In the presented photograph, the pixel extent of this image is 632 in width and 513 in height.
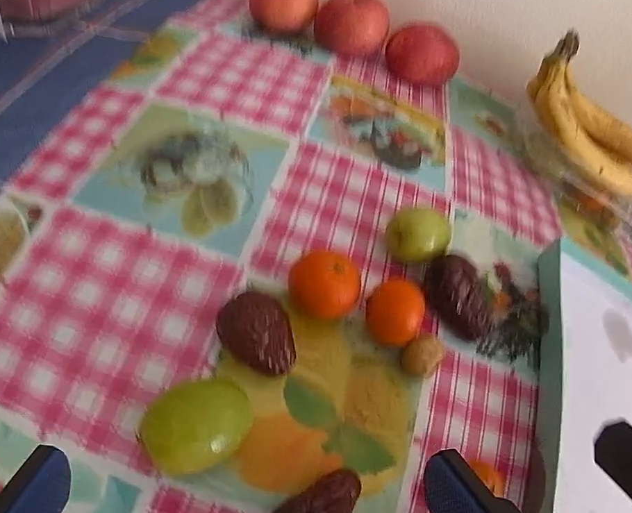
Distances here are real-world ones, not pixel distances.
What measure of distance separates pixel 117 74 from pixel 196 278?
0.22 metres

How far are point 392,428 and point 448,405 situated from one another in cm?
4.2

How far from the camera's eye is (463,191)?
0.33 m

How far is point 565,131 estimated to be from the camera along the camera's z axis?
13.44 inches

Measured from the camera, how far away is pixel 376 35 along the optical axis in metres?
0.39

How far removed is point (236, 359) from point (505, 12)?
48.1 centimetres

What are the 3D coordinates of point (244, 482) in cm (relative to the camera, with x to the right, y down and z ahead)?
(-3.0, 10.3, 17.4)

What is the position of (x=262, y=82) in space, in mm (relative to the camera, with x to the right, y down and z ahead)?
(-40, -149, 341)

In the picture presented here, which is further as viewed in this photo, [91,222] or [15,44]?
[15,44]

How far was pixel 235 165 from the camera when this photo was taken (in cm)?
28.2

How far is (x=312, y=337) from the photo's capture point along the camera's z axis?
0.23m

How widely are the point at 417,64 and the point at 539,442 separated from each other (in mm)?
350

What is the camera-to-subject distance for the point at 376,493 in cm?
18.9

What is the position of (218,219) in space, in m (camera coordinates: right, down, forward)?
(-0.058, -0.023, 0.253)

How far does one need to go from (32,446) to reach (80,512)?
0.04m

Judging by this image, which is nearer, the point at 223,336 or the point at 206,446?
the point at 206,446

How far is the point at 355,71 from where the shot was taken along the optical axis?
1.328ft

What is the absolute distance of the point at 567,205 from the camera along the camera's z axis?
1.276ft

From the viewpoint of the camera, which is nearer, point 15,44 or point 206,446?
point 206,446

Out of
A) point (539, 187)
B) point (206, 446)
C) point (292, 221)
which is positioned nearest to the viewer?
point (206, 446)

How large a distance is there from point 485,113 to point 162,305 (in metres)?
0.41

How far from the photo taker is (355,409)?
21.2cm

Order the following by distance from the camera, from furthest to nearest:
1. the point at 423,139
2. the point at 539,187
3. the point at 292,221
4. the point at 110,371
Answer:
the point at 539,187 > the point at 423,139 > the point at 292,221 > the point at 110,371
